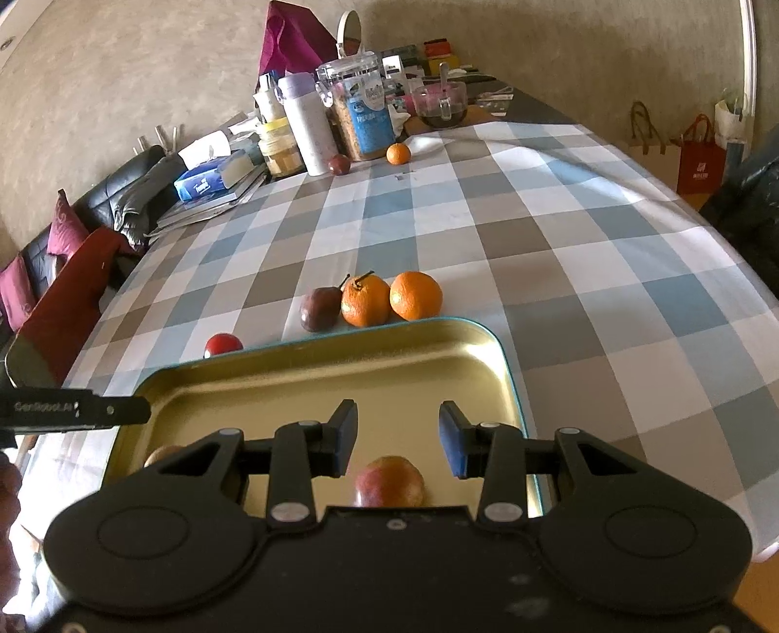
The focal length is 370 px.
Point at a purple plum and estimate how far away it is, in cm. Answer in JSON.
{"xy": [319, 307], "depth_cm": 28.5}
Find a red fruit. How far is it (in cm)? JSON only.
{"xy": [223, 344], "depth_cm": 28.1}
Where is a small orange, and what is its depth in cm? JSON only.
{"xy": [398, 154], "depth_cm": 52.0}
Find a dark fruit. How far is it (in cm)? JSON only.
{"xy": [339, 164], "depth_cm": 54.1}
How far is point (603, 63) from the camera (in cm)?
121.7
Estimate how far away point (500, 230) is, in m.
0.35
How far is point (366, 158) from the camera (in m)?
0.57
